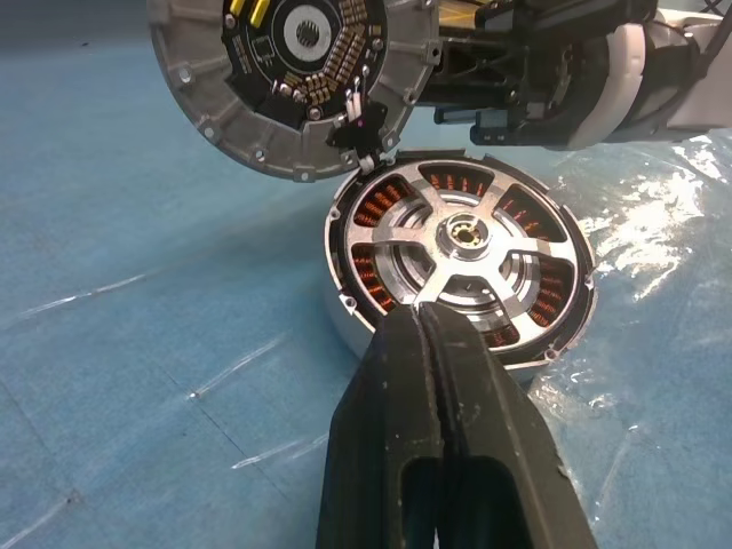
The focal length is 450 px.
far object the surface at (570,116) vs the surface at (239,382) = surface at (570,116)
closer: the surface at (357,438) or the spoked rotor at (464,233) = surface at (357,438)
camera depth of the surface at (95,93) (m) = 0.287
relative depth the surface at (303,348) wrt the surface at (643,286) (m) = -0.053
